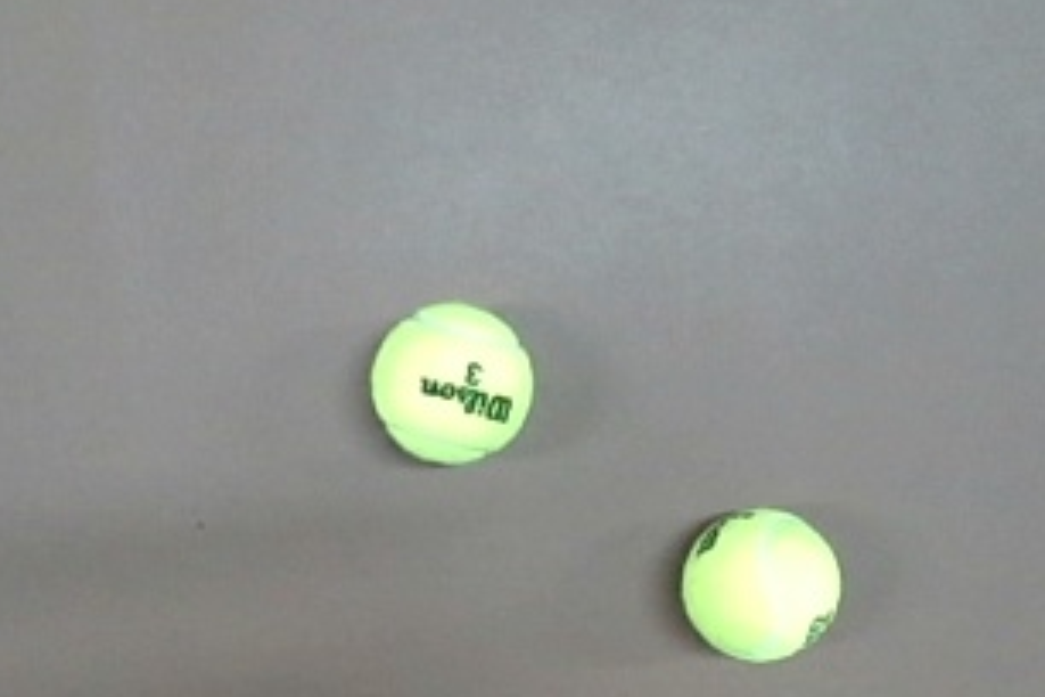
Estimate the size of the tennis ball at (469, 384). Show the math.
Real size ≈ 6.6 cm
Edge pixels: (373, 384), (531, 384)
Size in the image = 531 - 373 = 158 px
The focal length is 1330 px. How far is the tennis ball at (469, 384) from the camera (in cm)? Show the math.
Depth = focal length * real size / size in the image = 1330 * 6.6 / 158 = 55.6 cm
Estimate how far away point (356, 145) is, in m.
0.589
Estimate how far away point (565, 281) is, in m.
0.601
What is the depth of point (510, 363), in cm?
55.4
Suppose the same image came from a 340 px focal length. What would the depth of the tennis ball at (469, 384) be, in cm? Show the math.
Depth = focal length * real size / size in the image = 340 * 6.6 / 158 = 14.2 cm
